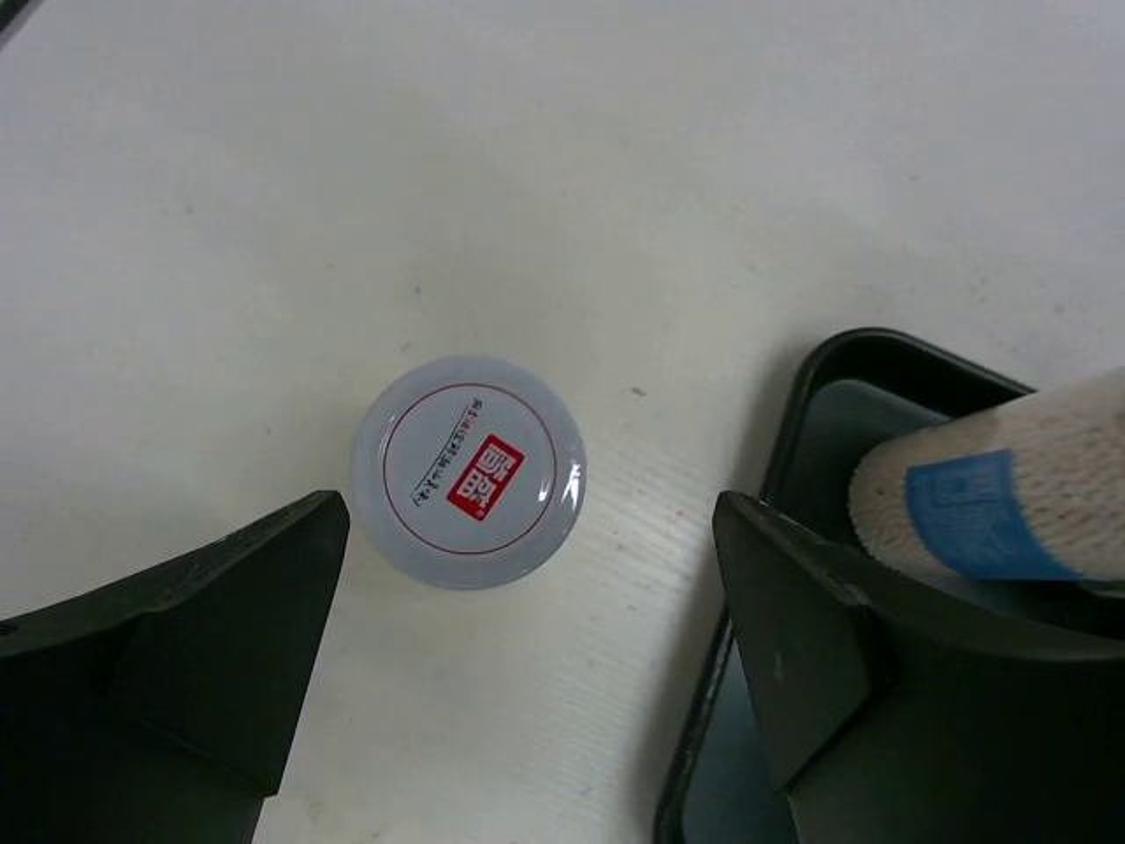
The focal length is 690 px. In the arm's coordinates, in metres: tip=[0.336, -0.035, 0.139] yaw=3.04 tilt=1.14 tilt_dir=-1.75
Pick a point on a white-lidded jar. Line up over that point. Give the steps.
White-lidded jar: at (468, 470)
Where the gripper would land: (512, 523)
Offset right in the picture ≈ -0.011 m
Offset up in the picture ≈ 0.013 m
Picture right, in the arm's axes = (cos(yaw), sin(yaw)) = (cos(3.04), sin(3.04)) = (-0.995, 0.101)
Picture up, in the arm's axes = (-sin(yaw), cos(yaw)) = (-0.101, -0.995)
Move = offset right · picture right + offset up · picture up = -0.011 · (-0.995, 0.101) + 0.013 · (-0.101, -0.995) = (0.010, -0.014) m
Target = tip + move = (0.336, -0.035) + (0.010, -0.014) = (0.346, -0.049) m
Distance to move = √(0.010² + (-0.014)²) = 0.017 m
Already lined up (within 0.02 m)? 0.017 < 0.02, so yes
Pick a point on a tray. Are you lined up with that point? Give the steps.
Tray: at (827, 378)
Where the gripper would land: (512, 523)
Offset right in the picture ≈ 0.144 m
Offset up in the picture ≈ 0.074 m
Picture right, in the arm's axes = (cos(yaw), sin(yaw)) = (cos(3.04), sin(3.04)) = (-0.995, 0.101)
Picture up, in the arm's axes = (-sin(yaw), cos(yaw)) = (-0.101, -0.995)
Move = offset right · picture right + offset up · picture up = 0.144 · (-0.995, 0.101) + 0.074 · (-0.101, -0.995) = (-0.151, -0.059) m
Target = tip + move = (0.336, -0.035) + (-0.151, -0.059) = (0.185, -0.094) m
Distance to move = √((-0.151)² + (-0.059)²) = 0.162 m
Lined up (within 0.02 m)? 0.162 ≥ 0.02, so no
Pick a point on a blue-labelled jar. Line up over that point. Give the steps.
Blue-labelled jar: at (1002, 502)
Where the gripper would land: (512, 523)
Offset right in the picture ≈ 0.148 m
Offset up in the picture ≈ 0.009 m
Picture right, in the arm's axes = (cos(yaw), sin(yaw)) = (cos(3.04), sin(3.04)) = (-0.995, 0.101)
Picture up, in the arm's axes = (-sin(yaw), cos(yaw)) = (-0.101, -0.995)
Move = offset right · picture right + offset up · picture up = 0.148 · (-0.995, 0.101) + 0.009 · (-0.101, -0.995) = (-0.148, 0.006) m
Target = tip + move = (0.336, -0.035) + (-0.148, 0.006) = (0.188, -0.029) m
Distance to move = √((-0.148)² + 0.006²) = 0.148 m
Already lined up (within 0.02 m)? 0.148 ≥ 0.02, so no
